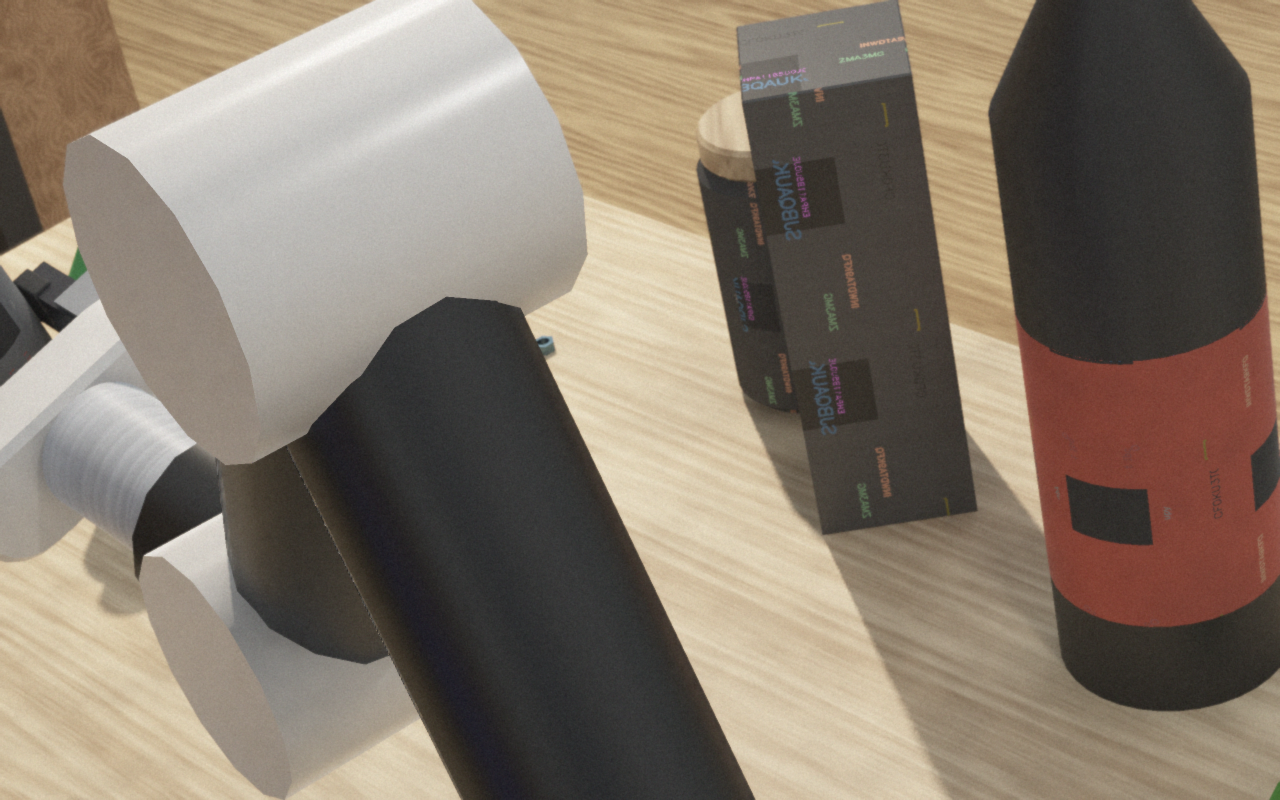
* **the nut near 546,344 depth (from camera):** 133.3 cm
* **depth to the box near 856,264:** 110.1 cm
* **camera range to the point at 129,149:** 66.6 cm
